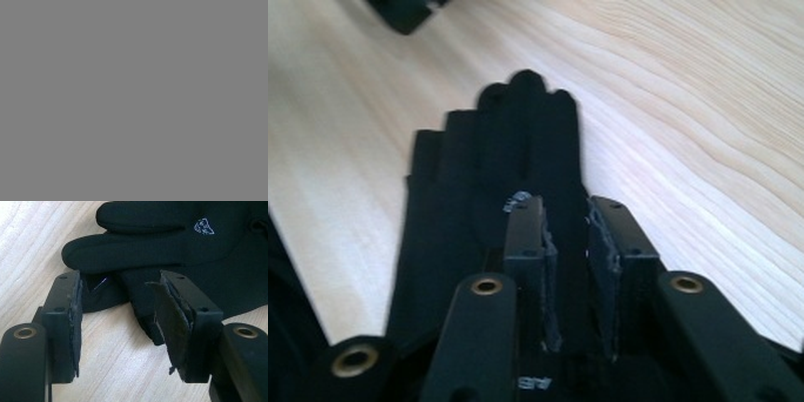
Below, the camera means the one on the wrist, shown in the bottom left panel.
Between the surface at (x=220, y=311) and the glove near (x=216, y=232), how much farther out is the latter, in mm?
Answer:
108 mm
Which of the surface at (x=141, y=260) and the surface at (x=261, y=317) is at the front, depth-wise?
Answer:
the surface at (x=141, y=260)
Find the distance between the surface at (x=267, y=209) and the camera. Answer in mm.
Answer:
210 mm
